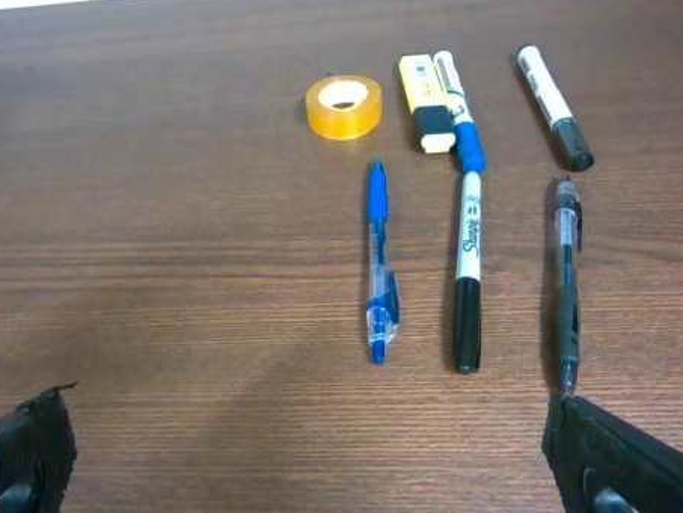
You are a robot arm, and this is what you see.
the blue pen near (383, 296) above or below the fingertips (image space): above
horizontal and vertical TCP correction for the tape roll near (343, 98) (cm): right: 1.9 and up: 1.7
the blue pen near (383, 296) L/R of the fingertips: right
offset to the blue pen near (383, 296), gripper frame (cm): right: 3.4, down: 5.8 and forward: 14.3
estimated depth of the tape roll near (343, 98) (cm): 35.4
